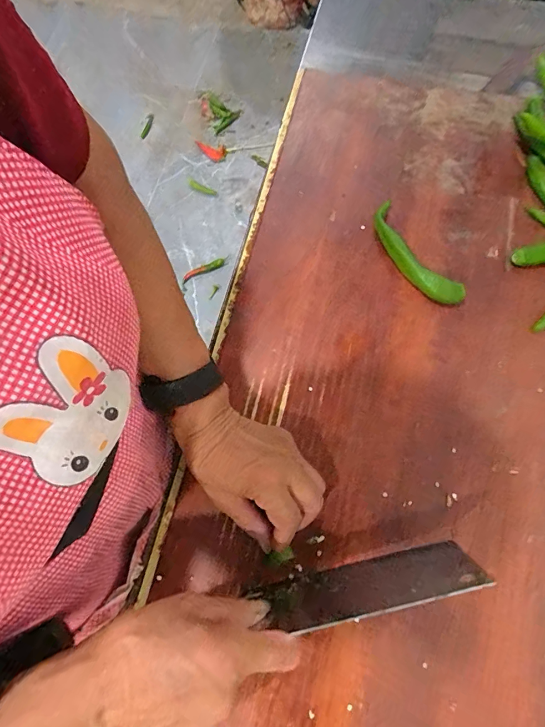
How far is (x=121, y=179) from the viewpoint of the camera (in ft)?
0.874

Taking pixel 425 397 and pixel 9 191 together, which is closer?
pixel 9 191

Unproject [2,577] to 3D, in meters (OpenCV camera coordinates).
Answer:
(-0.123, 0.098, 0.181)

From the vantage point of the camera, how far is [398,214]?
44.3 cm

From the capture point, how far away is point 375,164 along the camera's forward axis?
0.461 metres

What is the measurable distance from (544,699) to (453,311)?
1.071 feet

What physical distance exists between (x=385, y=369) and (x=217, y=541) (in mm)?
222

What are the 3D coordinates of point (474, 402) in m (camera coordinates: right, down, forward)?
(0.191, 0.037, 0.376)

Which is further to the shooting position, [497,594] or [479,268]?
[479,268]

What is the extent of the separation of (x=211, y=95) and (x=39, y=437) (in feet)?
5.276

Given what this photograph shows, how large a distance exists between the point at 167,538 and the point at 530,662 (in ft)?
1.015

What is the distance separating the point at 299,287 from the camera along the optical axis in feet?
1.367

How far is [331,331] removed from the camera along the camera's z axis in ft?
1.322

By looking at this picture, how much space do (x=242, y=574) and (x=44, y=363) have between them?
0.855 feet

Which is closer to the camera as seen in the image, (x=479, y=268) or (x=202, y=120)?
(x=479, y=268)

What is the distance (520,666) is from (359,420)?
0.225 metres

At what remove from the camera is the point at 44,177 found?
18.4 cm

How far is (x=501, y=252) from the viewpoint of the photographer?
0.424m

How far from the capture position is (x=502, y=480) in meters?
0.353

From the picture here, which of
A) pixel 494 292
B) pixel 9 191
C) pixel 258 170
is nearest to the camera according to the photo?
pixel 9 191

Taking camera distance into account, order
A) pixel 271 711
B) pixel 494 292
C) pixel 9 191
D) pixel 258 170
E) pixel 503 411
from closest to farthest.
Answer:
1. pixel 9 191
2. pixel 271 711
3. pixel 503 411
4. pixel 494 292
5. pixel 258 170

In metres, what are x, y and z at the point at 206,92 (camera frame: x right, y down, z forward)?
(-0.238, -0.982, 1.439)

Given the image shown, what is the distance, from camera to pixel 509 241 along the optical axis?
426 mm
